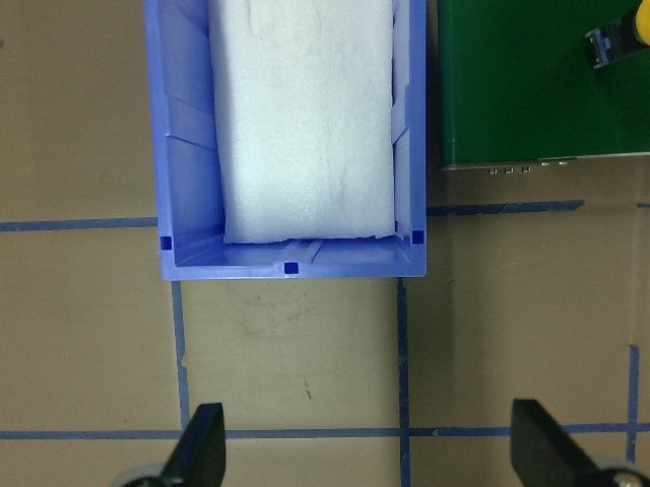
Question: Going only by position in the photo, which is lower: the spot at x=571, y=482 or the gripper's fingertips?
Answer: the spot at x=571, y=482

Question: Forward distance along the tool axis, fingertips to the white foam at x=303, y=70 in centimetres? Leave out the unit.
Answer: 30.1

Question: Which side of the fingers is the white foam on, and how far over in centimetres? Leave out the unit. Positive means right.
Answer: -3.8

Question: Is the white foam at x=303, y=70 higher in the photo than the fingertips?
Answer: yes

